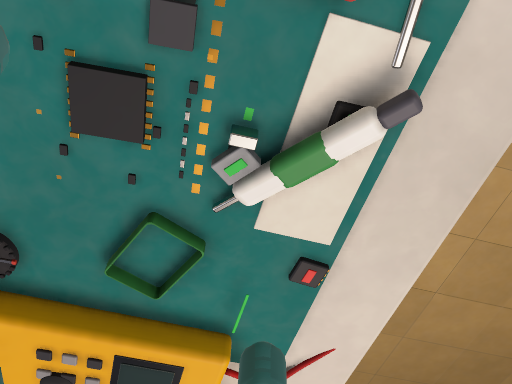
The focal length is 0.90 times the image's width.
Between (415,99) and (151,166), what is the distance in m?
0.344

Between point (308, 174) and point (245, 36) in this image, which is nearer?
point (245, 36)

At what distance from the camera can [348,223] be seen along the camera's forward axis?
2.220ft

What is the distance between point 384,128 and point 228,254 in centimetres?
31.6

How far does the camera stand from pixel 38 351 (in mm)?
771

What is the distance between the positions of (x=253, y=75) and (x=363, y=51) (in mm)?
128

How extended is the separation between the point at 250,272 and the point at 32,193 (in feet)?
1.129

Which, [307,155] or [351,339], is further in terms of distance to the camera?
[351,339]

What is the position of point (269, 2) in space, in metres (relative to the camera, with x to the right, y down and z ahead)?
(0.014, -0.203, 0.497)

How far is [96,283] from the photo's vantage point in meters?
0.765

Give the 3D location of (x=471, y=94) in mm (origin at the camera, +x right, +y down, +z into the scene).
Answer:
(261, -118, 560)

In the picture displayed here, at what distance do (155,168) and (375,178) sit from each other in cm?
29.9

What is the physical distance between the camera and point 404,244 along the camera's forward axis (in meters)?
0.706

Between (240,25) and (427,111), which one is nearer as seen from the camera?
(240,25)

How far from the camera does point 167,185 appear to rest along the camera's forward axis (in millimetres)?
644

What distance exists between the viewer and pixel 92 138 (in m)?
0.602

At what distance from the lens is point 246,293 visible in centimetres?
77.1

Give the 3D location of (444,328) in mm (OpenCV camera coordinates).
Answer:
(811, 587, 1992)

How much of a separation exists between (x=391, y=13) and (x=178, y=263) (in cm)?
47.0

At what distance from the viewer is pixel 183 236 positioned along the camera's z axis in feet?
2.222

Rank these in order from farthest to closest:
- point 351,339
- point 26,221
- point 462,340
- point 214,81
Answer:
point 462,340
point 351,339
point 26,221
point 214,81

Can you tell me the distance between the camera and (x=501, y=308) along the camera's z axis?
190.7 cm

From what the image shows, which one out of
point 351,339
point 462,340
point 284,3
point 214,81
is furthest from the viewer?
point 462,340
